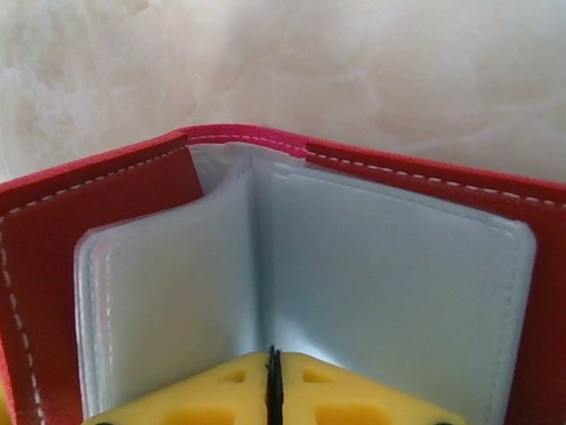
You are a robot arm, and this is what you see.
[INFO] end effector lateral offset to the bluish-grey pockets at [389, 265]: Right: 20 mm
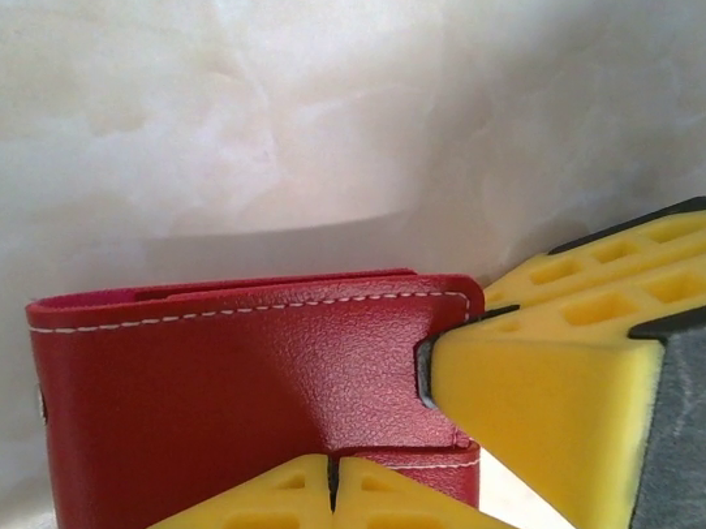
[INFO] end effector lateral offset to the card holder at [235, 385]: Left: 17 mm
